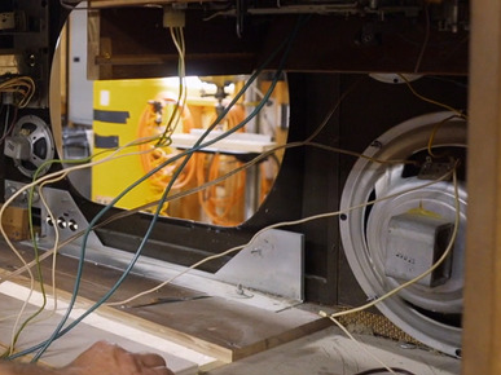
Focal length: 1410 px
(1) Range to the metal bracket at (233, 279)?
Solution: 2.11m, roughly.
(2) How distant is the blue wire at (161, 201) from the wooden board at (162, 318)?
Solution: approx 0.16m
